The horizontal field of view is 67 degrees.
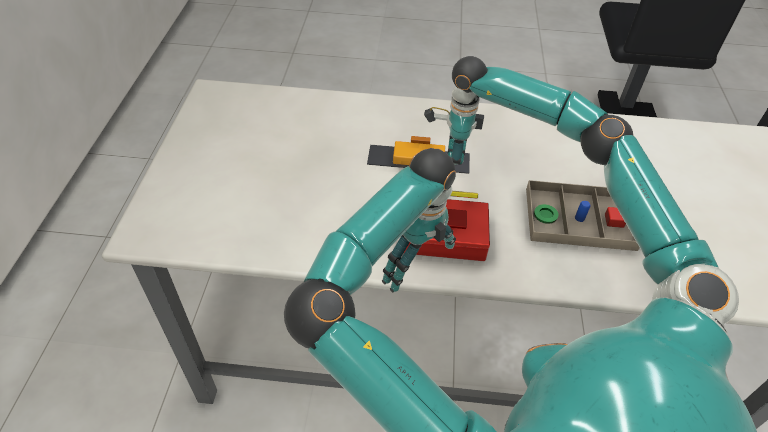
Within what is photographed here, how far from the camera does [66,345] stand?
84.96 inches

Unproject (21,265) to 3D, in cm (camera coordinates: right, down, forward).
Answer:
(-148.5, 20.3, 239.4)

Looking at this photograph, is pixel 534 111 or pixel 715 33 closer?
pixel 534 111

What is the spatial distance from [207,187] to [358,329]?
3.033ft

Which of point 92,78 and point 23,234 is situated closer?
point 23,234

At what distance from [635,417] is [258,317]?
1.717 m

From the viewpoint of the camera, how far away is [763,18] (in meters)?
3.918

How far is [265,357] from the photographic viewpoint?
2.148 m

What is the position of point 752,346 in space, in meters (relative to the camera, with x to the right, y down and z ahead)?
(1.409, 0.499, 2.235)

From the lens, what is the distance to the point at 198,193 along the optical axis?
1.509 metres

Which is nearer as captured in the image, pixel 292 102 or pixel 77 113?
pixel 292 102

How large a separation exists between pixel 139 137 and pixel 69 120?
1.184ft

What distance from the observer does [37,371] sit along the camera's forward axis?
6.845 feet

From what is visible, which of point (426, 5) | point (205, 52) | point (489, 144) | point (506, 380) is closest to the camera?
point (489, 144)

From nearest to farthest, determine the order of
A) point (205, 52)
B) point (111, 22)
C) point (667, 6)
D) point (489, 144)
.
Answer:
point (489, 144) < point (667, 6) < point (111, 22) < point (205, 52)

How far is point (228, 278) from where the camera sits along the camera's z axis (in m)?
2.379

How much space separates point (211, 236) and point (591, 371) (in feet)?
3.091

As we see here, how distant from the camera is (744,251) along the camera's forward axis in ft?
4.688

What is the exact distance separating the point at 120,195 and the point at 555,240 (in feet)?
6.738

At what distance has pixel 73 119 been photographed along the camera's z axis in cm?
266.5

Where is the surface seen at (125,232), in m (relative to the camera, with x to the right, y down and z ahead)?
(-0.626, 0.040, 1.415)

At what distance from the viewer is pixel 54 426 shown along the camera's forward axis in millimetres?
1956

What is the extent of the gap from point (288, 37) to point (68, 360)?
7.438ft
